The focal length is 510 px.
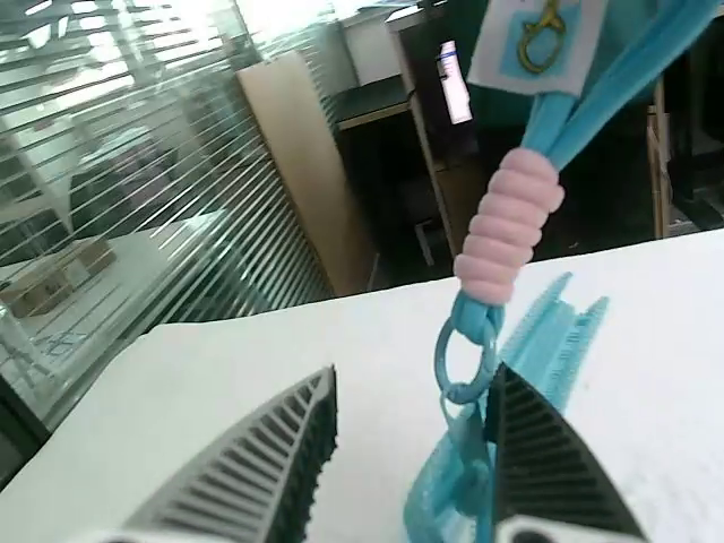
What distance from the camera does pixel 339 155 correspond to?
60.26 inches

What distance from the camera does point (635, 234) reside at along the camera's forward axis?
118.4 centimetres

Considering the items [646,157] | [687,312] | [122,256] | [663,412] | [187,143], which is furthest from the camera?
[646,157]

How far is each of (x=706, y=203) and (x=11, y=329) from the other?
7.129 ft

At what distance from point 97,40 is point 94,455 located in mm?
572

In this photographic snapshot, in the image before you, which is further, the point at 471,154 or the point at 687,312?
the point at 471,154

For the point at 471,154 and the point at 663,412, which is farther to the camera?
the point at 471,154

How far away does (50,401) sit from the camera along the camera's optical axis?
59.3cm

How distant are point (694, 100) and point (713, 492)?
191.5cm

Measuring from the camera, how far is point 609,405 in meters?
0.35

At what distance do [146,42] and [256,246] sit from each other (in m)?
0.40

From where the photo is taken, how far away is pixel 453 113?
1.28 metres

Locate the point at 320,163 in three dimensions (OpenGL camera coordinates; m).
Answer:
(-0.112, 0.295, -1.366)

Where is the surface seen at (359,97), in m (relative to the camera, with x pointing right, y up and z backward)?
(-0.013, 0.627, -1.823)

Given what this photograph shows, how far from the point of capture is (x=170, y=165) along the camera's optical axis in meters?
0.84

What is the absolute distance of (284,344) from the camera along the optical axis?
57.1 cm

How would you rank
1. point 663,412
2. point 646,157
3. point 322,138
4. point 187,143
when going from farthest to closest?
1. point 322,138
2. point 646,157
3. point 187,143
4. point 663,412

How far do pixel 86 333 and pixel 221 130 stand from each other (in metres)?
0.48

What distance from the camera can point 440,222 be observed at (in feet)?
6.54

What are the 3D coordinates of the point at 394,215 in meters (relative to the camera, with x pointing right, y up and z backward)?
(0.123, 0.228, -1.992)

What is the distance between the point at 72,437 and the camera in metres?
0.55

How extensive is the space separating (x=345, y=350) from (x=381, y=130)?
57.35 inches

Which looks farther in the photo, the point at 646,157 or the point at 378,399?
the point at 646,157
